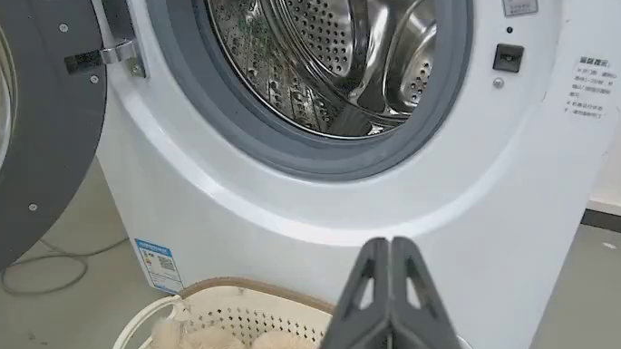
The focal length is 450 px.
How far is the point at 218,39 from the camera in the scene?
23.02 inches

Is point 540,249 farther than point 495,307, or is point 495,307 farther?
point 495,307

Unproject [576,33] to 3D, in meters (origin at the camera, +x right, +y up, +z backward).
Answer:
(0.198, 0.107, -0.318)

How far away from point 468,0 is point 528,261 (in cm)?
25.9

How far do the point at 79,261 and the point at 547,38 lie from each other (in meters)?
0.91

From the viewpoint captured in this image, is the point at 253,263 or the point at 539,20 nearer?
the point at 539,20

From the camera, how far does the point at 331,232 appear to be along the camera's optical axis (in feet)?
1.80

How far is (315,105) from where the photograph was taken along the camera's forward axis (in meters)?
0.85

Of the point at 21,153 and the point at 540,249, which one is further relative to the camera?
the point at 21,153

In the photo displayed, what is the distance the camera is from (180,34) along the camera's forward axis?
52.9 centimetres

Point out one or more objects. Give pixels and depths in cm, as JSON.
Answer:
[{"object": "door", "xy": [40, 129], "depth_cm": 49.6}, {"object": "washing machine", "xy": [528, 202], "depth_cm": 39.8}]

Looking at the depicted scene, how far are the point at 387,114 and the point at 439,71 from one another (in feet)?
1.53

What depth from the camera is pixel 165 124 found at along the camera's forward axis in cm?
59.4

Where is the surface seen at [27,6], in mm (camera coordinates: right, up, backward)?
(-257, 152, -459)

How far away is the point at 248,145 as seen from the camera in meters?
0.55

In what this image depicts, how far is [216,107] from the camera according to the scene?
54.6 cm

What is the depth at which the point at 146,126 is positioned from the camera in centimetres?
59.4

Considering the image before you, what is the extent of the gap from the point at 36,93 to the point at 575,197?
20.71 inches
